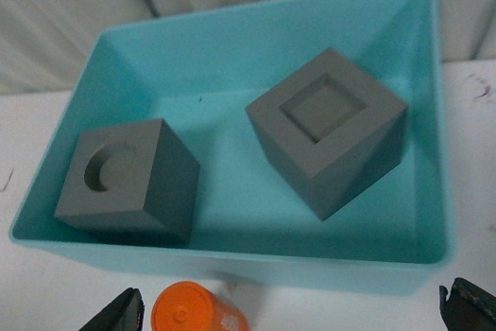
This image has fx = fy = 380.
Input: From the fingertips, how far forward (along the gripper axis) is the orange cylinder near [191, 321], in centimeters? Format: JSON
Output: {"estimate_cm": 10.1}
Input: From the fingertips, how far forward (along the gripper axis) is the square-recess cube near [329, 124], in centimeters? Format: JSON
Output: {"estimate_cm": 20.9}
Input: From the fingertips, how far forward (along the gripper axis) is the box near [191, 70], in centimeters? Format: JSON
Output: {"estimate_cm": 36.4}
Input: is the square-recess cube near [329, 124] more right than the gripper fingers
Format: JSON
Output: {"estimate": true}
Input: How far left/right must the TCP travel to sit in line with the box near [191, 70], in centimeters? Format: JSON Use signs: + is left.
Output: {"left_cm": 7.2}
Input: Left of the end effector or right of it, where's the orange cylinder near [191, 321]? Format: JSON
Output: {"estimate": "left"}
